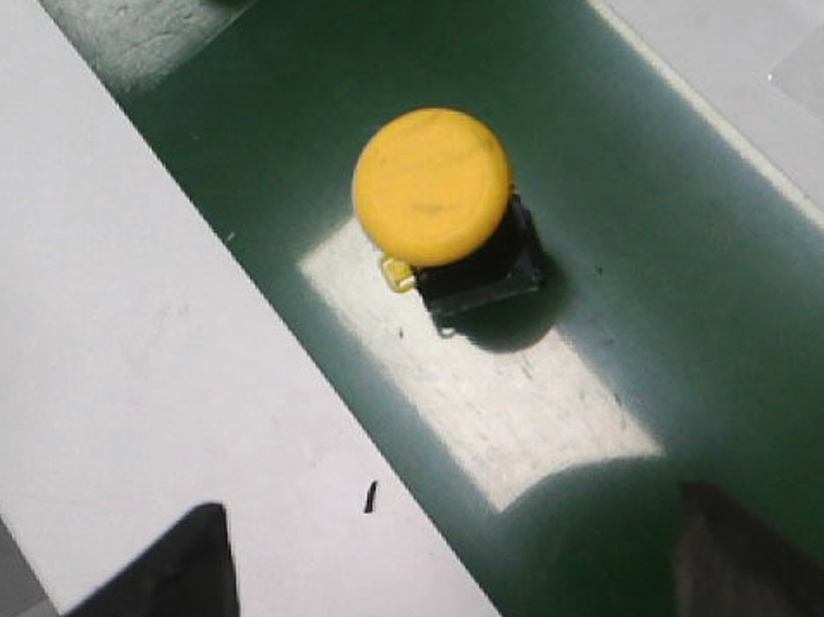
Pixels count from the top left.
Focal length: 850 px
Say whether I should move up or down, in my camera's view, to point at the yellow button.

Up

What lateral offset separates the yellow button from the gripper's fingertips?

Left 0.6 centimeters

How far ahead of your fingertips is the yellow button, counting only the way the gripper faces?

~9.7 centimeters

